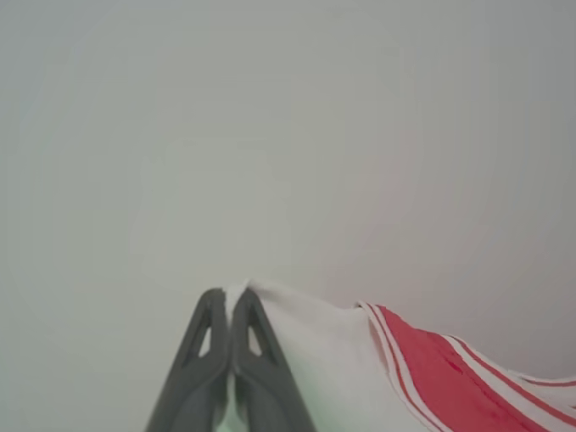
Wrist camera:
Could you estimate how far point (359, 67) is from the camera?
223 mm
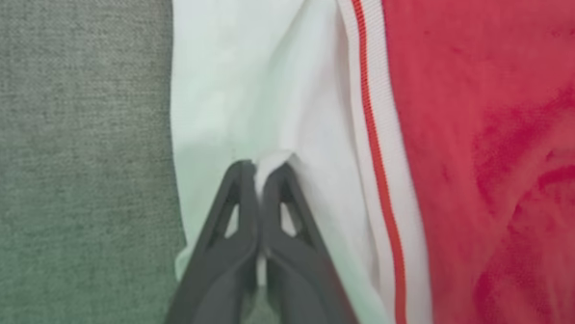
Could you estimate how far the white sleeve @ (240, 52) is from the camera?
134 mm
